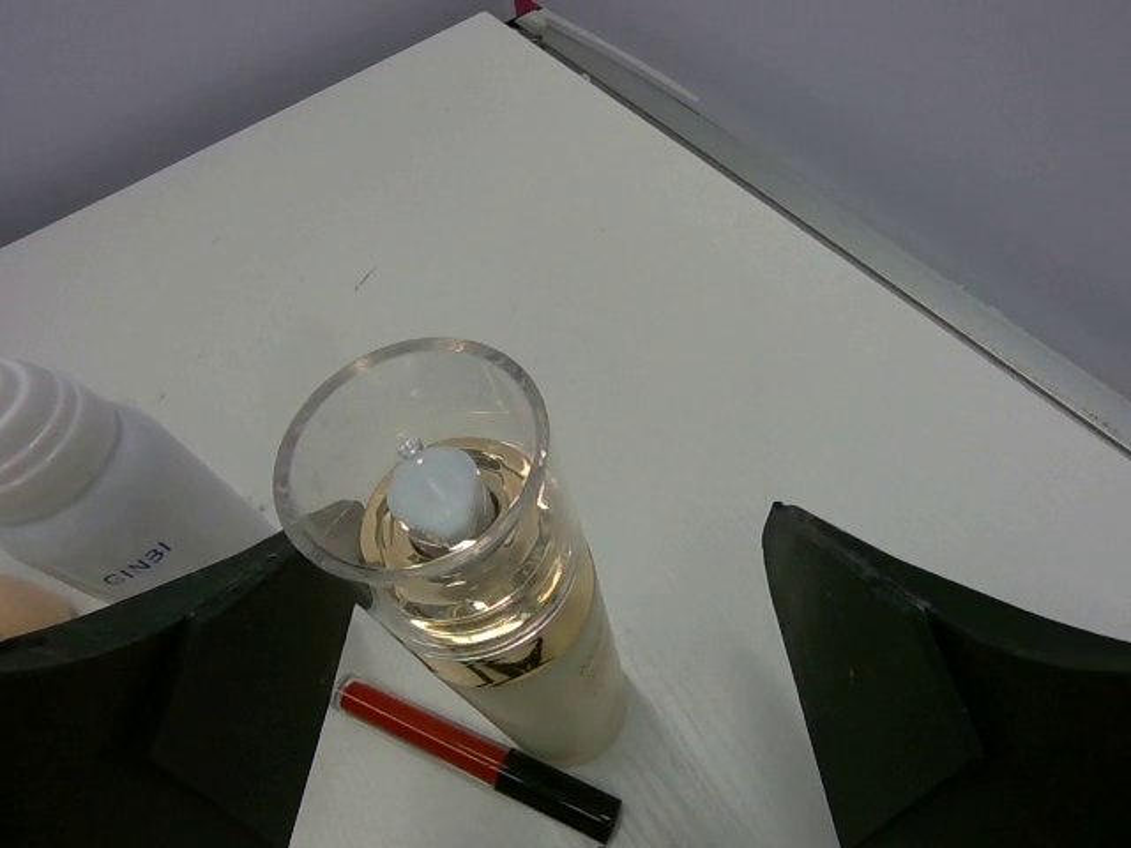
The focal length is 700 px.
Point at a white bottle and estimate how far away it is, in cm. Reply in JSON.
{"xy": [105, 511], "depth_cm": 15.6}
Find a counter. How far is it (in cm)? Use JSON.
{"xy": [743, 336], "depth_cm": 31.2}
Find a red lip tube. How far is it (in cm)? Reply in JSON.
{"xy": [472, 760], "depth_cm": 22.2}
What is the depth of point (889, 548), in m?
0.250
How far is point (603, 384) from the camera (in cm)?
30.8
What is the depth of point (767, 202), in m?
0.375
